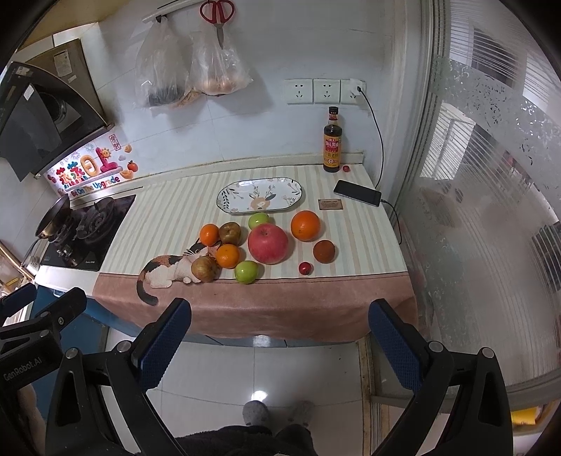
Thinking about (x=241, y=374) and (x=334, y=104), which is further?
(x=241, y=374)

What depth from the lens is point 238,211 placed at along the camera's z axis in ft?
2.188

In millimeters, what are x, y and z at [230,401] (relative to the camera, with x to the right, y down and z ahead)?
(-266, 902, 932)

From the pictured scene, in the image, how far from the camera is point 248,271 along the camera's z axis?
0.496 meters

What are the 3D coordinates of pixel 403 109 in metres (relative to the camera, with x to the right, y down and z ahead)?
(0.367, -0.380, 0.468)

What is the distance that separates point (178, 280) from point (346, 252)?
1.516 ft

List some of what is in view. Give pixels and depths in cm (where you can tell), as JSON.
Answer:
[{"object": "small card", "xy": [330, 204], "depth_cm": 65.9}, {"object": "glass door", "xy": [473, 210]}, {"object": "sauce bottle", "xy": [332, 142], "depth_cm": 66.2}, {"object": "phone", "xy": [357, 192], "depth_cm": 67.4}, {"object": "dark brown fruit", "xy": [323, 251], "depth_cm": 51.5}, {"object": "empty oval patterned plate", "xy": [259, 195], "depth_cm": 70.8}]

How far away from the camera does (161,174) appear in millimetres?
831

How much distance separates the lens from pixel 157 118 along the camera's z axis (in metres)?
0.625

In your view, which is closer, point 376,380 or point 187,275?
point 187,275

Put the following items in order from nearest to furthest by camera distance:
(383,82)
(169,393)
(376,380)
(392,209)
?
(383,82)
(392,209)
(376,380)
(169,393)

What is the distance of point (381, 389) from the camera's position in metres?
0.771

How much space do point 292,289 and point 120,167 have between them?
3.121 ft

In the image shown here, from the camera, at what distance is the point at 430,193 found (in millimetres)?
517

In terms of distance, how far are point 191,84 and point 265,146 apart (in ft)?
1.188

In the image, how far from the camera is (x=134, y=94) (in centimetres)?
52.3

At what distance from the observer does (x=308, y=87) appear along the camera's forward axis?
1.853ft

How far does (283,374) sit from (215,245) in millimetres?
858
